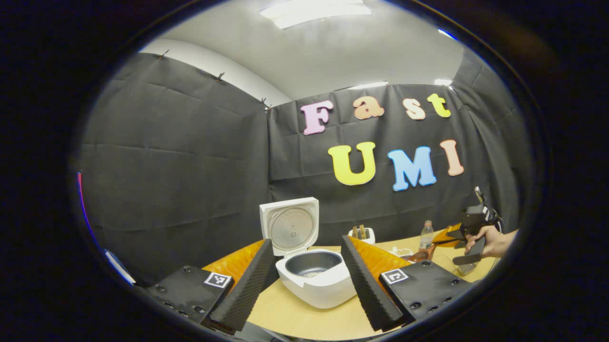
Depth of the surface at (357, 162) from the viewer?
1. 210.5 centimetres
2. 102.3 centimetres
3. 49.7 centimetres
2
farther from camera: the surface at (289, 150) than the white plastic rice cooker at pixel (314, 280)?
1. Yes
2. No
1
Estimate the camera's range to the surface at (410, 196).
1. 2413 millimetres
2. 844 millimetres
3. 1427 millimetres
2
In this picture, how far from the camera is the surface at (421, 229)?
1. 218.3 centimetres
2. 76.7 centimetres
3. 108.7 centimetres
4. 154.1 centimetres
2
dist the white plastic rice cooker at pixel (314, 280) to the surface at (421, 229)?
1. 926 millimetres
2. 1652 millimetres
1
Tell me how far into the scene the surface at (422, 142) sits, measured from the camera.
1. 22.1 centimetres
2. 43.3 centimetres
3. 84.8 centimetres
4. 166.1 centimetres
3
